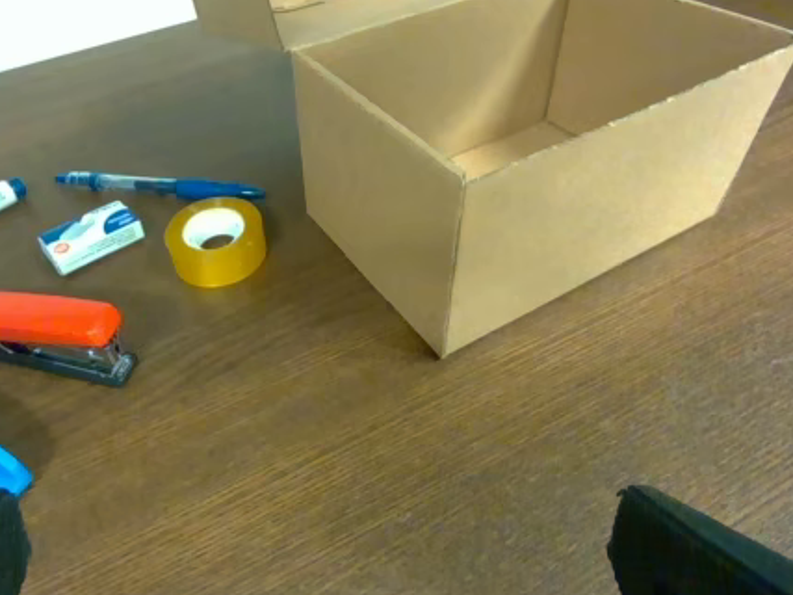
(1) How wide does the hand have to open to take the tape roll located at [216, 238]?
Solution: 2.0 in.
